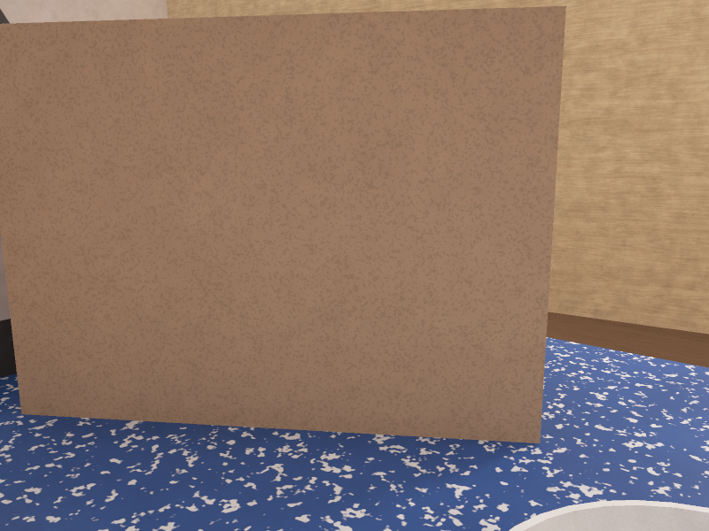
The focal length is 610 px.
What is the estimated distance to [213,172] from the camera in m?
0.318

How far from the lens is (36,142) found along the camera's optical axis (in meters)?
0.328

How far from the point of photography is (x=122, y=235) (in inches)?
13.06

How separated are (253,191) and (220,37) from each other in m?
0.078

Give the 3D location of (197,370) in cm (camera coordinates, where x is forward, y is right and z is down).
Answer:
(34.1, -8.9, 5.9)

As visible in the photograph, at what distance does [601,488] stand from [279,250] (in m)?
0.194

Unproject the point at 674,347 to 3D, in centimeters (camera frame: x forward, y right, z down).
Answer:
(249.5, 131.8, 33.7)

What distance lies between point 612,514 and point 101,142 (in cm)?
29.2

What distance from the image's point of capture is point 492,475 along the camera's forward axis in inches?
11.50

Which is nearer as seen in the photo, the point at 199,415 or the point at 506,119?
the point at 506,119

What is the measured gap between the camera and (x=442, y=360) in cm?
32.2

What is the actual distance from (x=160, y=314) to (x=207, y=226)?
0.058m

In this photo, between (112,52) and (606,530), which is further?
(112,52)

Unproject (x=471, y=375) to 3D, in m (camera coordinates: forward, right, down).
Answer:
(0.322, 0.062, 0.059)

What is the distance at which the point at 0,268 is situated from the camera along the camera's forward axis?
41.1cm

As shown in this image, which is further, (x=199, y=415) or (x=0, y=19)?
(x=0, y=19)

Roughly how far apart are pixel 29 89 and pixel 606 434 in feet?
1.192

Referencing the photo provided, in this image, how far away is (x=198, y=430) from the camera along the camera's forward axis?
0.340 meters

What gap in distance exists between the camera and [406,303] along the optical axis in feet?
1.045

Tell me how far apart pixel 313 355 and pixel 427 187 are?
11.0cm

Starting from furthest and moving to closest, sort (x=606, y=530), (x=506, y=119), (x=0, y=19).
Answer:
(x=0, y=19), (x=506, y=119), (x=606, y=530)

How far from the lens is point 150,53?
1.019 feet

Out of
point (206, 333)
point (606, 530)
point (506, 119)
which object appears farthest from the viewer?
point (206, 333)
